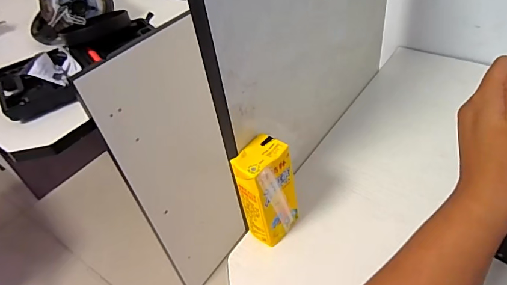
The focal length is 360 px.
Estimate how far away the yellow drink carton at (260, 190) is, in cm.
40.9
